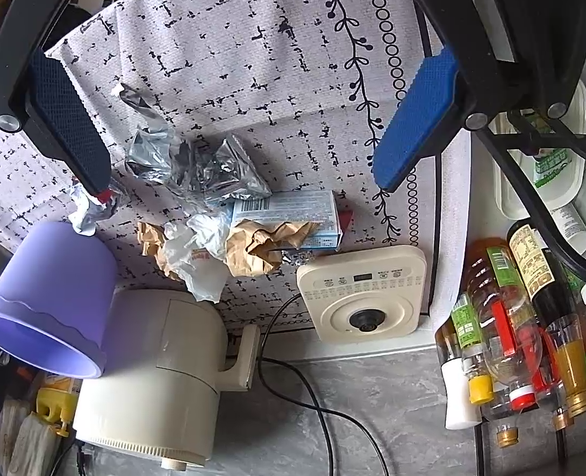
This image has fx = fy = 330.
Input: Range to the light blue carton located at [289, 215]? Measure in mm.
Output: 325
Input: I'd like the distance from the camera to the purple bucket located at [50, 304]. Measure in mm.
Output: 280
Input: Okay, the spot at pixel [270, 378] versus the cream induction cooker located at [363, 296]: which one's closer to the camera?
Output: cream induction cooker located at [363, 296]
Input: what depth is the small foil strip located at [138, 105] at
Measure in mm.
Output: 263
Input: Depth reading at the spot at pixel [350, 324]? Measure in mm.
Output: 511
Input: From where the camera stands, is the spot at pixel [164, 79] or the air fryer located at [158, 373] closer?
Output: spot at pixel [164, 79]
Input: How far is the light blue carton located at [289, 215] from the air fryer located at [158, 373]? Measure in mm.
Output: 272
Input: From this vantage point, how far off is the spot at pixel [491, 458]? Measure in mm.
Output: 360
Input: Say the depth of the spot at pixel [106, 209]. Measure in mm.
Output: 306
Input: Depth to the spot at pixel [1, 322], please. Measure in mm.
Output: 323
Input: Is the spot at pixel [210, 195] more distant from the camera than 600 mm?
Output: Nope
